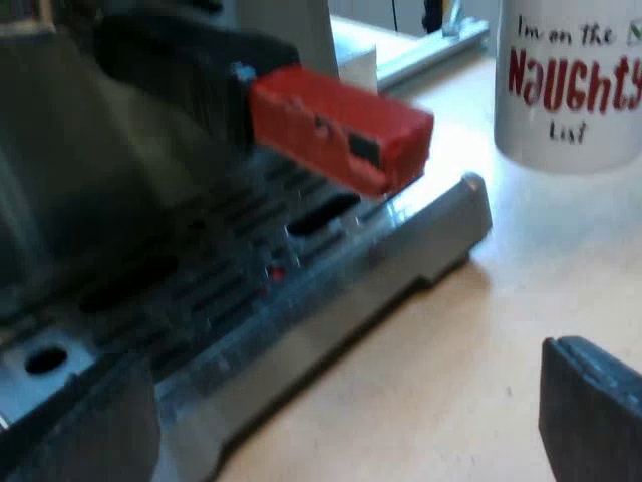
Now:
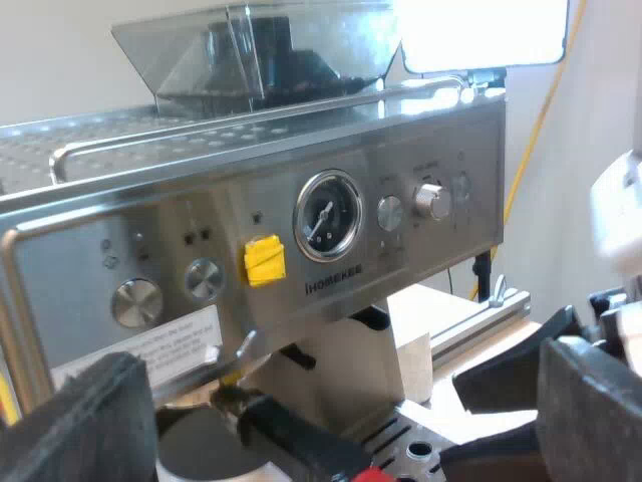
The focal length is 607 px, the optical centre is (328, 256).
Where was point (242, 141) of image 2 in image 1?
out of view
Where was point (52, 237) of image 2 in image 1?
out of view
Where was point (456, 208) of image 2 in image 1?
out of view
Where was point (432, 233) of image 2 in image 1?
out of view
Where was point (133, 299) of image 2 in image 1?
out of view
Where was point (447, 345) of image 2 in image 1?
[394, 81]
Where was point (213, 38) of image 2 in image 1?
out of view
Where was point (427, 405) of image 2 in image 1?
hidden
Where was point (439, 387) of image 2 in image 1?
hidden
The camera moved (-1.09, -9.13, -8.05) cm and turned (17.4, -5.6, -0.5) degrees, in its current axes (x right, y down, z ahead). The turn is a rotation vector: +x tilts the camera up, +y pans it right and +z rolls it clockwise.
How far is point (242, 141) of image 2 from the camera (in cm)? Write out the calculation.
In image 1: out of view, so can't triangulate
Depth ≈ 27.6 cm
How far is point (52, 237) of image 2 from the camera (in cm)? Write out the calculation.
In image 1: out of view, so can't triangulate
Depth ≈ 21.7 cm
